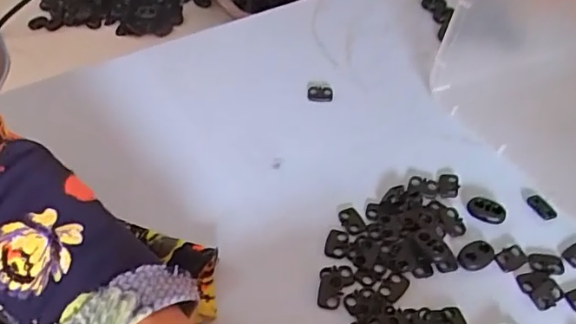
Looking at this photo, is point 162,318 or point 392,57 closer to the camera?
point 162,318

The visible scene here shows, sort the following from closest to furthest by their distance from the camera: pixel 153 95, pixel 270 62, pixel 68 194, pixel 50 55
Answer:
pixel 68 194 → pixel 153 95 → pixel 270 62 → pixel 50 55

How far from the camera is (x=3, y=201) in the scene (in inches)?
9.74

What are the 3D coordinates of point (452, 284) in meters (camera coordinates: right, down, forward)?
(0.089, 0.066, 0.289)

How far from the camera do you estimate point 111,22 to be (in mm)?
596

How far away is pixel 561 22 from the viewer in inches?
15.92

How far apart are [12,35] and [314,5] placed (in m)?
0.339

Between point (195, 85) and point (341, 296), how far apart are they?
0.619ft

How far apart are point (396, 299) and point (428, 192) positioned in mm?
78

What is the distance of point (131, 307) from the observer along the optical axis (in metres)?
0.224

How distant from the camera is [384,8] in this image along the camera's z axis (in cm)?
46.5

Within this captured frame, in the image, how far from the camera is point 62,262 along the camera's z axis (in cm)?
23.5

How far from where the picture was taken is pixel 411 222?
0.314m

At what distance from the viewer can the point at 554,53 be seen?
0.417m

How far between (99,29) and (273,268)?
0.400 metres

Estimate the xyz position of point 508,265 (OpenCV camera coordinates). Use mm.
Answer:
(122, 57, 296)

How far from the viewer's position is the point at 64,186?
10.24 inches

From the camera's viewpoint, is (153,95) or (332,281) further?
(153,95)

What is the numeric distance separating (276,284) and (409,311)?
0.232 ft

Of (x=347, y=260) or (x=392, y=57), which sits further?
(x=392, y=57)

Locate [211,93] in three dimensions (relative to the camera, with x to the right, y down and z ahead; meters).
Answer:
(-0.055, -0.049, 0.380)

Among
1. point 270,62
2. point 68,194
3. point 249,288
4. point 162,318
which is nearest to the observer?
point 162,318
